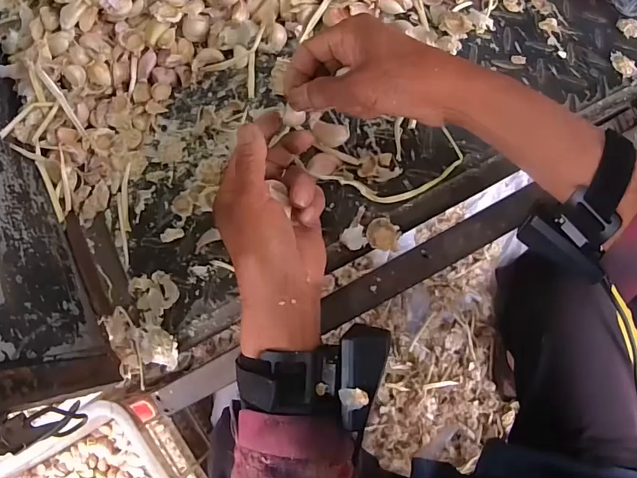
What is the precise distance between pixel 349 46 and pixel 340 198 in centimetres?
12.2

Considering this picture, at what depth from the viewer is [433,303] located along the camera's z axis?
760 millimetres

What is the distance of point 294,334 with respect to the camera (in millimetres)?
282

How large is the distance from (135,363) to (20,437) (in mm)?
147

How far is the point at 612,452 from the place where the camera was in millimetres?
351

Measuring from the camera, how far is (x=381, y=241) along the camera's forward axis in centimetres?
33.5

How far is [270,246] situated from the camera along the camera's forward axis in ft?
0.904

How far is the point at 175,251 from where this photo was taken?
14.45 inches

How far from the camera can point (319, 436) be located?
10.88 inches

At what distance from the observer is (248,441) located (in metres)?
0.273

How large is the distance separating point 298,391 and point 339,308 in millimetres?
80

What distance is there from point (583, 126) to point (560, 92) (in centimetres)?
12.4

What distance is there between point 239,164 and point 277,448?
185mm

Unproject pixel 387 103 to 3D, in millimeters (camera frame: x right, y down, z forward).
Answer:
(41, -80, 260)

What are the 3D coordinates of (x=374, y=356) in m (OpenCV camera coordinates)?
(0.037, 0.076, 0.291)

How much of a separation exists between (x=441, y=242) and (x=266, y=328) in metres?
0.145

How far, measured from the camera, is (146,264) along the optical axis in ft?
1.212

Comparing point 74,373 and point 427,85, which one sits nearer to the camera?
point 427,85

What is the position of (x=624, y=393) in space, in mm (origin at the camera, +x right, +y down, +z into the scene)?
(298, 133, 349)
